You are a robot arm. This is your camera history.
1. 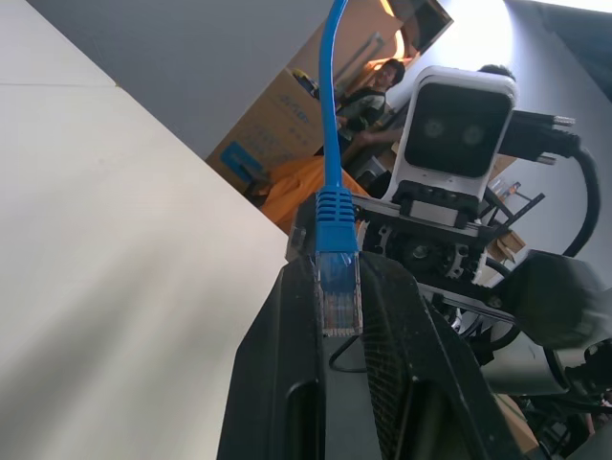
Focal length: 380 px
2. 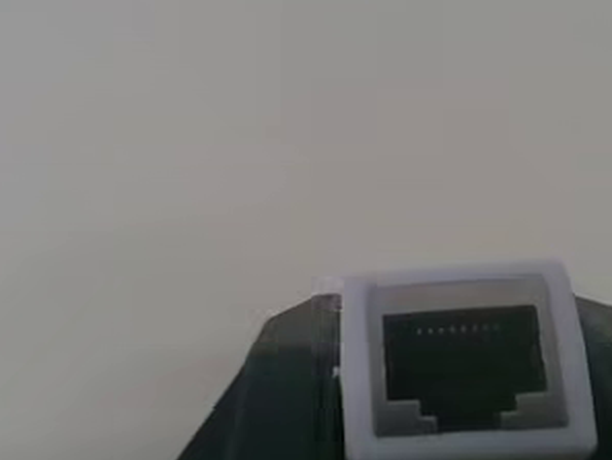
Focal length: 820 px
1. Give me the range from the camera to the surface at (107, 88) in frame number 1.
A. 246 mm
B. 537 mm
B
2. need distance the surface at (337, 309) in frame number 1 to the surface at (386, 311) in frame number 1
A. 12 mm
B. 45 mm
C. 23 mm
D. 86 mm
C
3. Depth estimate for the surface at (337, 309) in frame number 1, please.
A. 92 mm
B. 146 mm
A
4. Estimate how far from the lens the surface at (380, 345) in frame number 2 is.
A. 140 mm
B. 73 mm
B
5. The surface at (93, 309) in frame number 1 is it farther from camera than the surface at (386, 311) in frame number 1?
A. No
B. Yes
B
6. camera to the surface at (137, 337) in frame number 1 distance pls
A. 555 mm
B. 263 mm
B
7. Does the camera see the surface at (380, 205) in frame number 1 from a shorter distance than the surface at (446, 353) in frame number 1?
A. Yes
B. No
B
